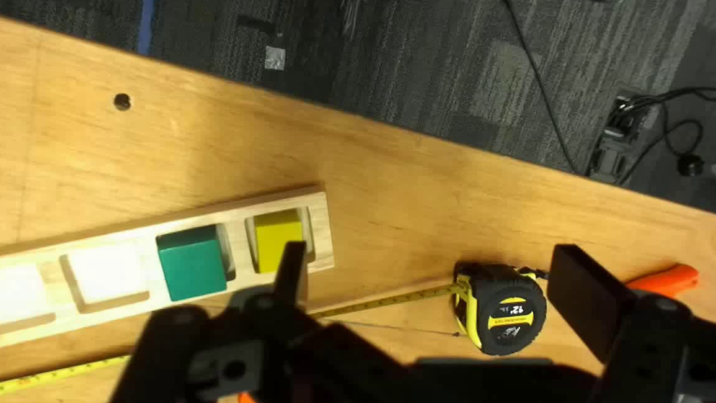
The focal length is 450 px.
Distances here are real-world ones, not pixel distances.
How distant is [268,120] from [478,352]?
25.1 cm

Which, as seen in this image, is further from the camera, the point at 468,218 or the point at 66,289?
the point at 468,218

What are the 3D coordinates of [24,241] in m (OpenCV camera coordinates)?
(-0.184, 0.022, 0.245)

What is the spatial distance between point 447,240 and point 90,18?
3.165ft

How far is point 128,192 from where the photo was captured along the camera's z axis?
9.93 inches

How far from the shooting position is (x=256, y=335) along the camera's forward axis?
0.348ft

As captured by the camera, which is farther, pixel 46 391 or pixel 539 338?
pixel 539 338

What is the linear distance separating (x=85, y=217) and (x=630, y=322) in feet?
0.85

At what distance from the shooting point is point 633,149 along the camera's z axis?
1437mm

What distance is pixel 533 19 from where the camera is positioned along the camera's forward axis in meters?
1.22

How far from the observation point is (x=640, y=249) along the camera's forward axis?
378mm

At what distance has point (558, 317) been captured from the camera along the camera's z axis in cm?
38.0

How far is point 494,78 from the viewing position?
1.23m

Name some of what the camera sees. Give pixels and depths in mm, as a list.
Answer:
- yellow block (272,239): 268 mm
- green block (194,267): 253 mm

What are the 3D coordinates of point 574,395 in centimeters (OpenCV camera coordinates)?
(4.1, 3.7, 8.8)

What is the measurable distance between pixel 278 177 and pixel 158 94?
8.0 cm

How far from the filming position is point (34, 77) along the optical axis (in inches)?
8.72

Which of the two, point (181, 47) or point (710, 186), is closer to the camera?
point (181, 47)
